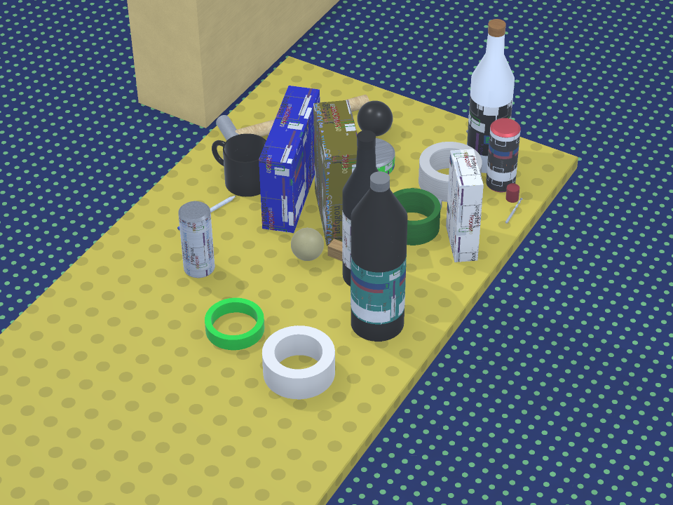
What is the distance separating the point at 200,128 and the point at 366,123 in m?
1.144

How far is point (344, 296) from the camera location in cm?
265.1

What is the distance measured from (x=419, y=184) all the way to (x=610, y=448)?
0.755 meters

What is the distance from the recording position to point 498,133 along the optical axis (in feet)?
9.043

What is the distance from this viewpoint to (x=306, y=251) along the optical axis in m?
2.678

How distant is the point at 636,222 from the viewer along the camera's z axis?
3722 mm

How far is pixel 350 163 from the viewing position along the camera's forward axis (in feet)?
8.608

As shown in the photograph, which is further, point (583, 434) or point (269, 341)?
point (583, 434)

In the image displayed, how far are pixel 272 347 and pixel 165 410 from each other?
19.5 cm

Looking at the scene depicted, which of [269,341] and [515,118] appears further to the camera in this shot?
[515,118]

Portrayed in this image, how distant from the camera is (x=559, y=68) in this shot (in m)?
4.170

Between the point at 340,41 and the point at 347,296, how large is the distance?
1.736 metres

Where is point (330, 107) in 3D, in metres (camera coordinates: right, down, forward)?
(-0.010, -0.248, 2.704)

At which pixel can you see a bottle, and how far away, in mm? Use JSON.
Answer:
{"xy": [490, 91], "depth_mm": 2759}

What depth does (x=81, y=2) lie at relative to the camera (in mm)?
4408

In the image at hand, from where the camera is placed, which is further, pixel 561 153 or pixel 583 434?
pixel 583 434

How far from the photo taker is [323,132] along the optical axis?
265.3 centimetres

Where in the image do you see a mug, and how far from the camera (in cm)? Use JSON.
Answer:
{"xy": [241, 163], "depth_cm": 278.6}

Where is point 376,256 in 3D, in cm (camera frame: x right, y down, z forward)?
(6.1, 0.6, 244.5)
